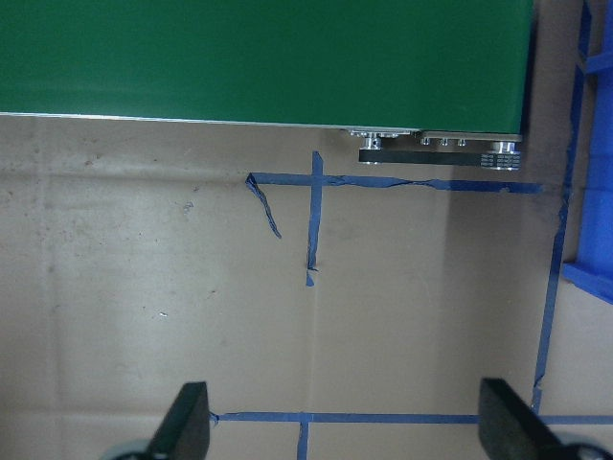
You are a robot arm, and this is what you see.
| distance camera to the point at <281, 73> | 328 millimeters |
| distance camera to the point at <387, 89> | 333 millimeters |
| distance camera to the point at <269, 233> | 421 millimeters |
